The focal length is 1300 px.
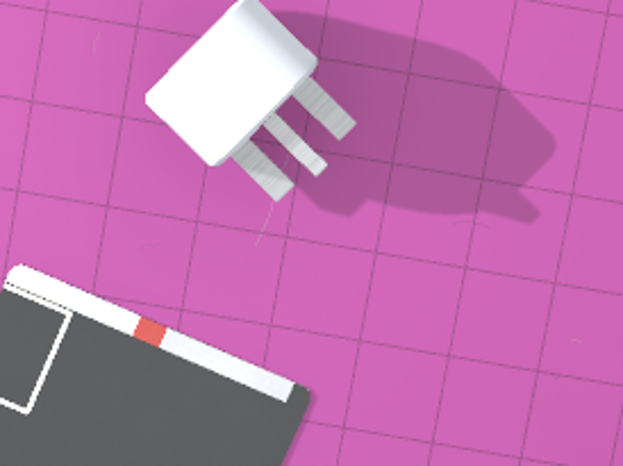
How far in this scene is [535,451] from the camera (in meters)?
0.35

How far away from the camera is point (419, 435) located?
35.1 centimetres

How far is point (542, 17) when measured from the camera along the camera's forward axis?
336 millimetres

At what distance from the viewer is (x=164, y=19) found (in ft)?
1.08

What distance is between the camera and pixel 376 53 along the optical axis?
1.098ft

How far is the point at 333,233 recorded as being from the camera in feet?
1.12
